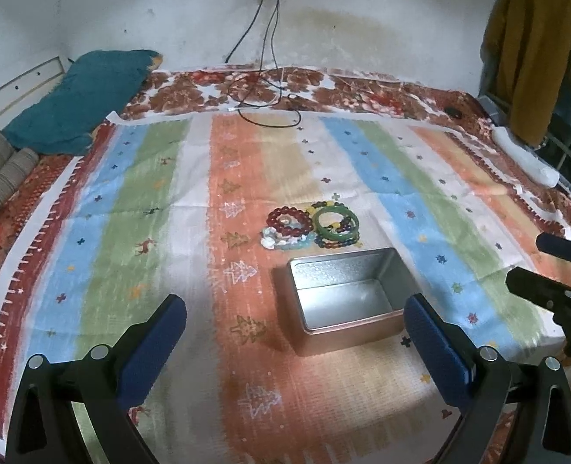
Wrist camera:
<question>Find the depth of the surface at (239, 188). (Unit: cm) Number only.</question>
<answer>47.5</answer>
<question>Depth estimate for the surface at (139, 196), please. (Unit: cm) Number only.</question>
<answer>43.4</answer>
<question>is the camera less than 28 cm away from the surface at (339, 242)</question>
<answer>No.</answer>
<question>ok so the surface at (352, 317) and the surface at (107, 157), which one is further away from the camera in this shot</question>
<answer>surface at (107, 157)</answer>
